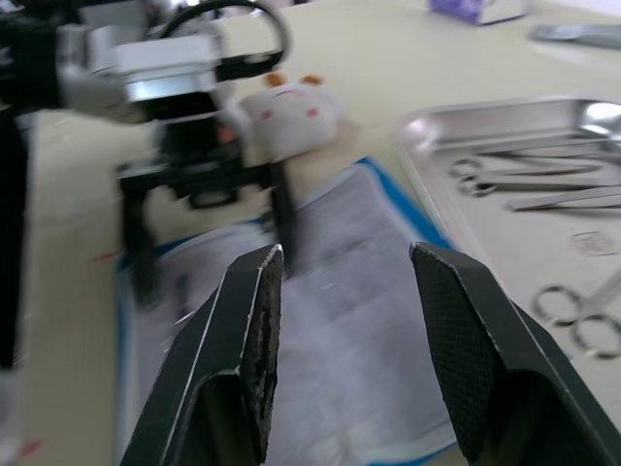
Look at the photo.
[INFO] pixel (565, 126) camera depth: 32.3 cm.
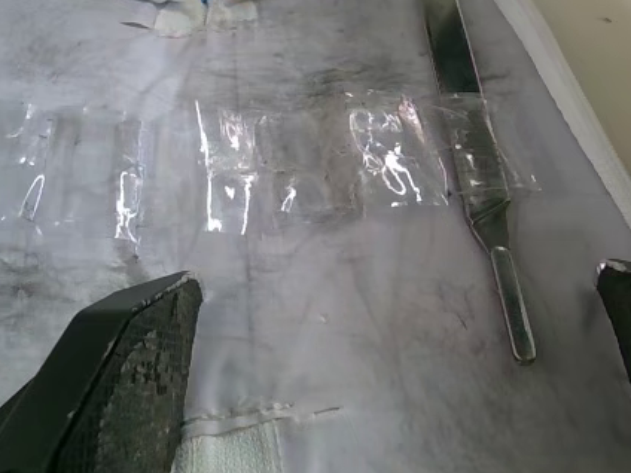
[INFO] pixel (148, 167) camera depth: 12.5 cm.
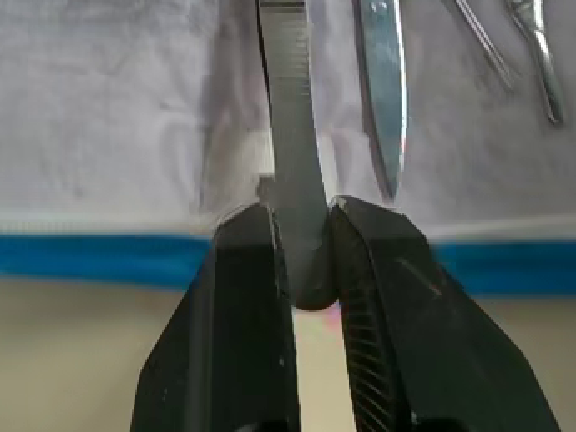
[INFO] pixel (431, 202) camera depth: 13.6 cm.
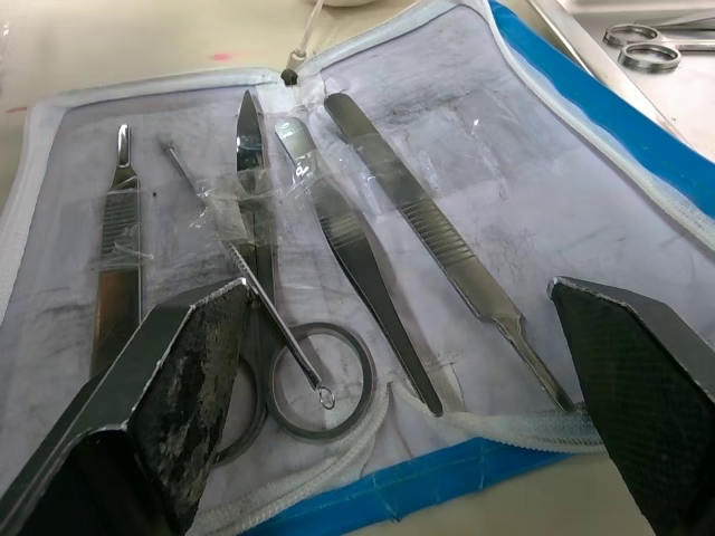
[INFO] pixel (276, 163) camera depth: 14.0 cm.
